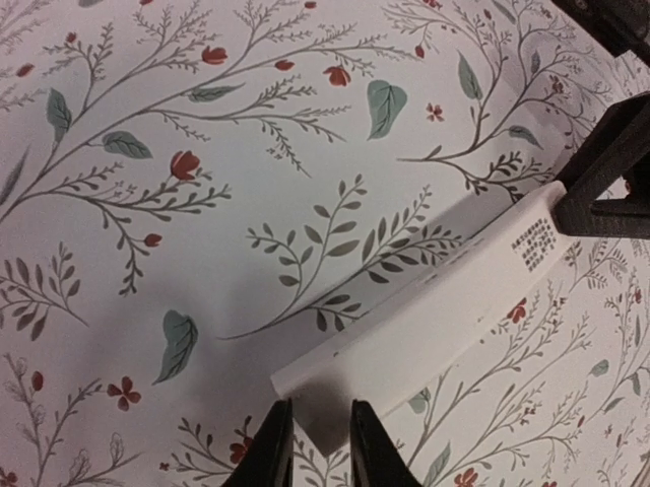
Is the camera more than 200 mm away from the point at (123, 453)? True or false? False
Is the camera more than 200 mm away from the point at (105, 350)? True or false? False
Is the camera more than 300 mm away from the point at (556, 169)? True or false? False
